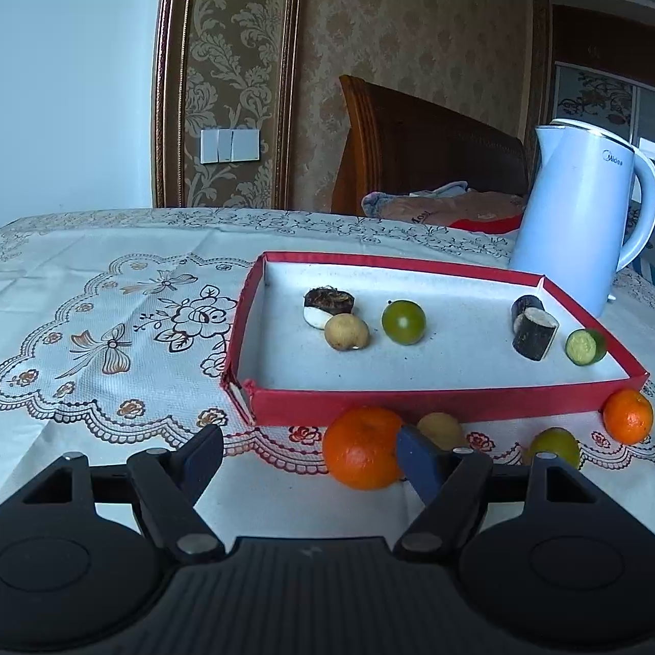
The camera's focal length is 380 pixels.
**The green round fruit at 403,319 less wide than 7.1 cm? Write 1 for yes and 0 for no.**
1

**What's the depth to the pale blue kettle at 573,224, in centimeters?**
About 35.5 cm

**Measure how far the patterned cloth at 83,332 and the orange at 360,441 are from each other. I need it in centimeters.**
About 24.1 cm

